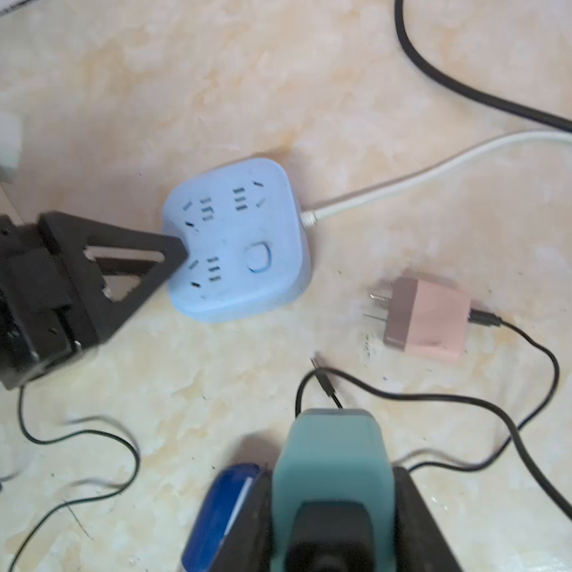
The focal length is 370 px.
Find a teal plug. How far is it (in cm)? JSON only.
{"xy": [328, 445], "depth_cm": 8.4}
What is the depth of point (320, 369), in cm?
24.7
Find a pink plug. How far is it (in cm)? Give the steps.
Pixel: (429, 320)
Edge pixels: (387, 310), (467, 323)
Size in the image = sqrt((467 - 387)^2 + (323 - 310)^2) = 81 px
Real size ≈ 4.7 cm
Distance from the camera = focal length * real size / size in the image = 370 * 4.7 / 81 = 21.5 cm
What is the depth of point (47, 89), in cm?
36.8
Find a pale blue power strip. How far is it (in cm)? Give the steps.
Pixel: (240, 249)
Edge pixels: (213, 170), (252, 315)
Size in the image = sqrt((252 - 213)^2 + (315 - 170)^2) = 150 px
Real size ≈ 10.4 cm
Distance from the camera = focal length * real size / size in the image = 370 * 10.4 / 150 = 25.7 cm
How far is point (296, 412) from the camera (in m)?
0.249
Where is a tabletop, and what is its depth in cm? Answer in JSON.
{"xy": [276, 48], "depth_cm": 33.0}
